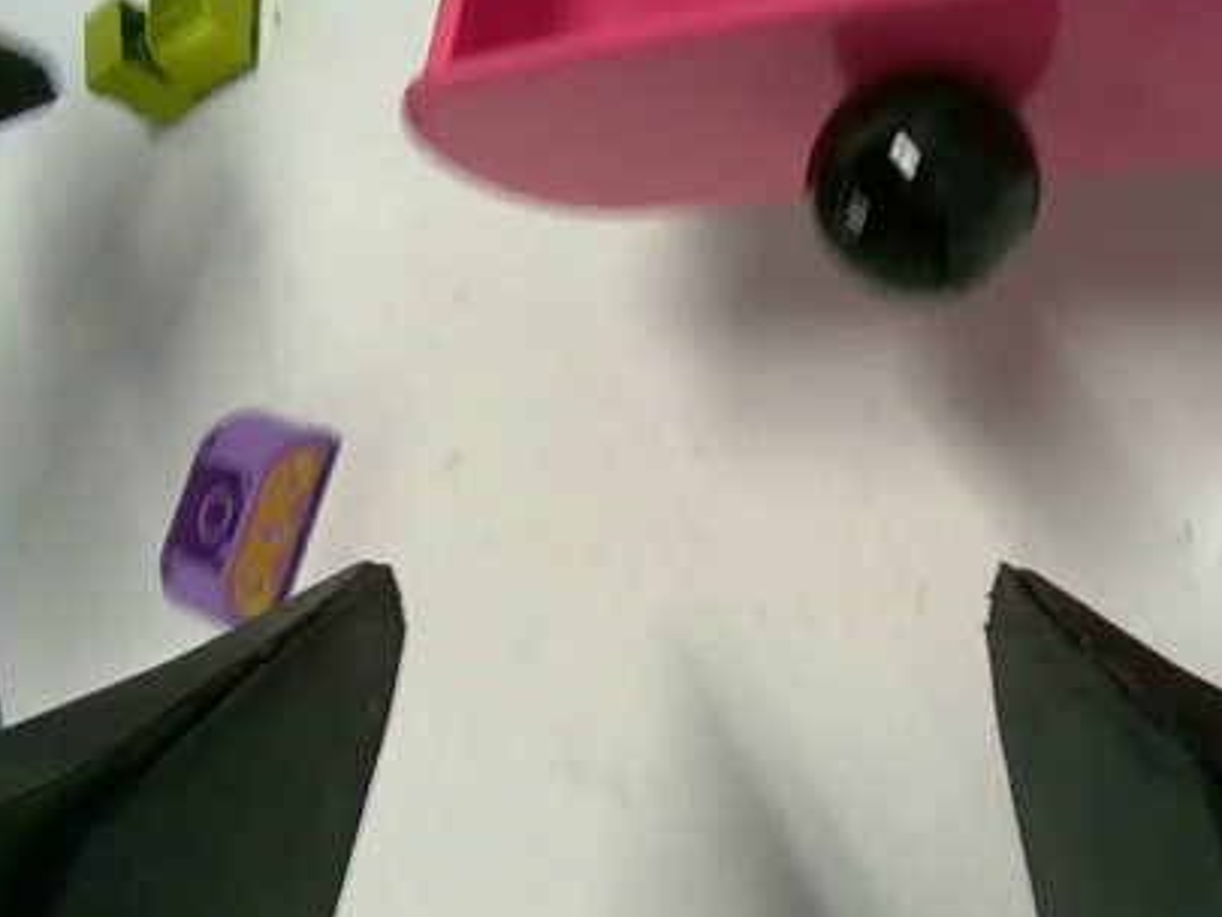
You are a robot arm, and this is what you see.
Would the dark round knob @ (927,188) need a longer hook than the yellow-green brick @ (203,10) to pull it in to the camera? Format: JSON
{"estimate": "no"}
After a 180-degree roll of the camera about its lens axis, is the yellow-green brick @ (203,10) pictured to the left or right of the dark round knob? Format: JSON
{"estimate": "right"}
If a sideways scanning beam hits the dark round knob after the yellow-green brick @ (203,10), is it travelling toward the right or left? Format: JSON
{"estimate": "right"}
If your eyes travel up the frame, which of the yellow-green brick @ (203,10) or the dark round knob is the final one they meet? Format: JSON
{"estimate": "the yellow-green brick"}
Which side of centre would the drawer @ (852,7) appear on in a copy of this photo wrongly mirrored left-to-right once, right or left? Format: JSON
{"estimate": "left"}
